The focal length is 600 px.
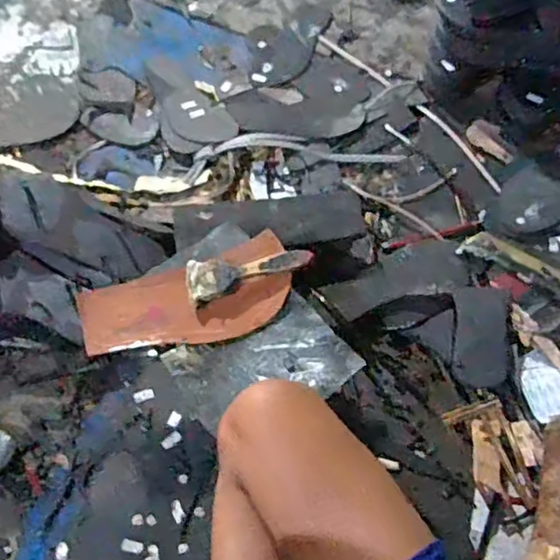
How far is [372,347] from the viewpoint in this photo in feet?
2.50

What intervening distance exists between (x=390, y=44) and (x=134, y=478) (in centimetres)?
86.5

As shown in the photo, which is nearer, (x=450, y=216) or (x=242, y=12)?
(x=450, y=216)

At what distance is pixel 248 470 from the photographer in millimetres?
519

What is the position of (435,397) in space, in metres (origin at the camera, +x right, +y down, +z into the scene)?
(0.194, 0.147, 0.729)

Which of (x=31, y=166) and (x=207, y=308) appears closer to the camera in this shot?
(x=207, y=308)

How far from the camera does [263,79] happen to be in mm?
1085

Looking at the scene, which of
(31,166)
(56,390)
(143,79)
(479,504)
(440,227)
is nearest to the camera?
(479,504)

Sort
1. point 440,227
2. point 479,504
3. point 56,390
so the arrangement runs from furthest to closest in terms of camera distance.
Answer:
point 440,227 > point 56,390 > point 479,504

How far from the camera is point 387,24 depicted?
1162 millimetres

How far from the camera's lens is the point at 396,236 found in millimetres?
879

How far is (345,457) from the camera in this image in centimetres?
52.4

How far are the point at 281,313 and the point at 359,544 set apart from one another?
294 millimetres

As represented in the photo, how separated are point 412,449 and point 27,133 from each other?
78.5 cm

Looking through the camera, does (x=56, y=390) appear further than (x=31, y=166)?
No

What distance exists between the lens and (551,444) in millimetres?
646

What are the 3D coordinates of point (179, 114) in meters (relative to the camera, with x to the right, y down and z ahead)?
(-0.163, -0.262, 1.027)

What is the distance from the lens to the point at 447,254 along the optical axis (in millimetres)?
828

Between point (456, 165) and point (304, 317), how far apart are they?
1.351 ft

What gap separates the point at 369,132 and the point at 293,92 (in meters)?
0.16

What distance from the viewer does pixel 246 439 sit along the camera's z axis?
53.1 cm

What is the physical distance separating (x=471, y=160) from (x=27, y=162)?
2.276 feet

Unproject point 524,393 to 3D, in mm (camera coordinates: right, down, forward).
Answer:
(305, 144, 730)
